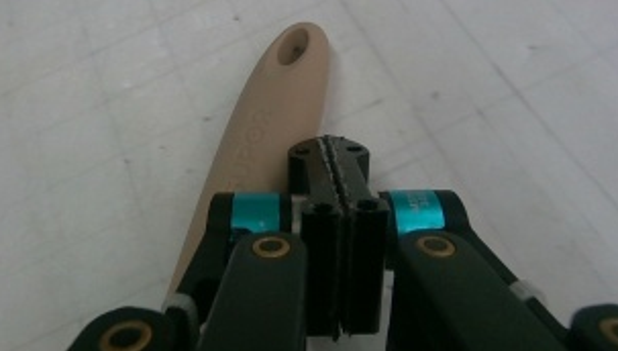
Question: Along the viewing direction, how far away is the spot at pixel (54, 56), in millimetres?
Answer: Roughly 139 mm.

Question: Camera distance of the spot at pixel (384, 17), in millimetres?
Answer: About 132 mm from the camera.

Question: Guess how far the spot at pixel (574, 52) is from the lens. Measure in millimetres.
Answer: That's 123 mm.

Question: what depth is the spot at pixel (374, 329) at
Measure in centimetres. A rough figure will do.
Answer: 8 cm or so.

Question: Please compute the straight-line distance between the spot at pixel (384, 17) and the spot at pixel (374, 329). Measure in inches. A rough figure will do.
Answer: ~4 in

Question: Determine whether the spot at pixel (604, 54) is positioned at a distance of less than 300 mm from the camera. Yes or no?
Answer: Yes

